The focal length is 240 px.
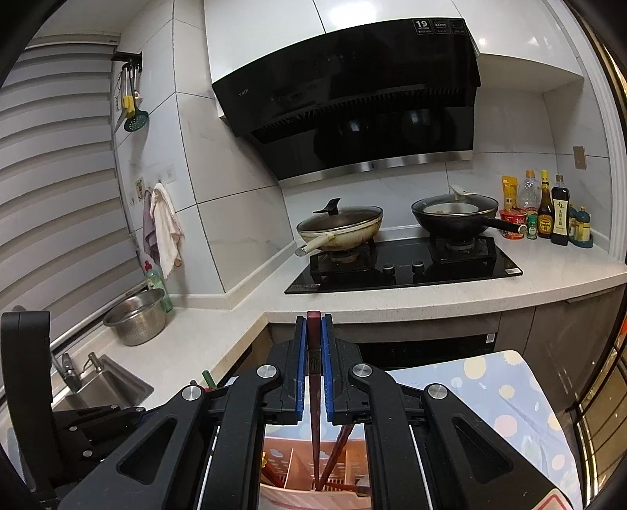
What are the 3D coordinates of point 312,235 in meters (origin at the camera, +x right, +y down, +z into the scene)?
(-0.010, -0.092, 0.795)

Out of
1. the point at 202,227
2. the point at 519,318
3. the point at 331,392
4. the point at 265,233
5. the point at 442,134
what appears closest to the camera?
the point at 331,392

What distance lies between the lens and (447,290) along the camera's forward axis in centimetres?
57.5

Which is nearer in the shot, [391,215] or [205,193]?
[205,193]

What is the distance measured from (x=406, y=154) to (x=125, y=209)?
3.965 feet

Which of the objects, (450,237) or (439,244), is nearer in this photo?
(450,237)

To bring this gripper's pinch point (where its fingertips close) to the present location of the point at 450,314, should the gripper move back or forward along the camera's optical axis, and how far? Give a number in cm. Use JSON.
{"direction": "forward", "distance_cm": 39.5}

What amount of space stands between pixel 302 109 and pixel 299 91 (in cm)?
6.7

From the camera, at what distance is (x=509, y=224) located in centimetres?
43.2

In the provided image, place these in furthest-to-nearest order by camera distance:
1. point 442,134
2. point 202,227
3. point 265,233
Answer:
point 265,233
point 442,134
point 202,227

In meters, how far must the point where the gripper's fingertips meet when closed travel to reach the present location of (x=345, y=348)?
0.038

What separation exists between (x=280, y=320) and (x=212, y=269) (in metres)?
0.271

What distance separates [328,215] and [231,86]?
0.601 meters

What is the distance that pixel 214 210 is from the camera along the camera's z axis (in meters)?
0.731

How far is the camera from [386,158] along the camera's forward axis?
2.963 ft

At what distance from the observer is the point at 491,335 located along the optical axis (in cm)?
52.3

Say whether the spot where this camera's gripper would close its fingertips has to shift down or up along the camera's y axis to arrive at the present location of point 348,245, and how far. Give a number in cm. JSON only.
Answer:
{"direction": "up", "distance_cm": 9.7}

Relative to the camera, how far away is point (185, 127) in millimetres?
594

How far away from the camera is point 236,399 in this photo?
0.062 meters

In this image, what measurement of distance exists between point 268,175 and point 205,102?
0.469 metres

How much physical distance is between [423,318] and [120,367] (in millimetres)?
878

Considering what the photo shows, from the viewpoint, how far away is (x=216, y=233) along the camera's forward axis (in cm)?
73.6

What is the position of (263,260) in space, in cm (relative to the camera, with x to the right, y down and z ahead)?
(-21.2, -1.2, 97.5)

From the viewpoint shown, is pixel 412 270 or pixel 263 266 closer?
pixel 412 270

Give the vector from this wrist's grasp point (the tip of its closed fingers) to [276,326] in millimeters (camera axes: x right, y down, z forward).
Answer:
(-120, 155, 592)

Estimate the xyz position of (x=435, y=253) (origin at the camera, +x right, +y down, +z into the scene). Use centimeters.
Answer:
(42.0, -3.5, 77.4)

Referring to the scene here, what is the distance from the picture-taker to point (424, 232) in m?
1.005
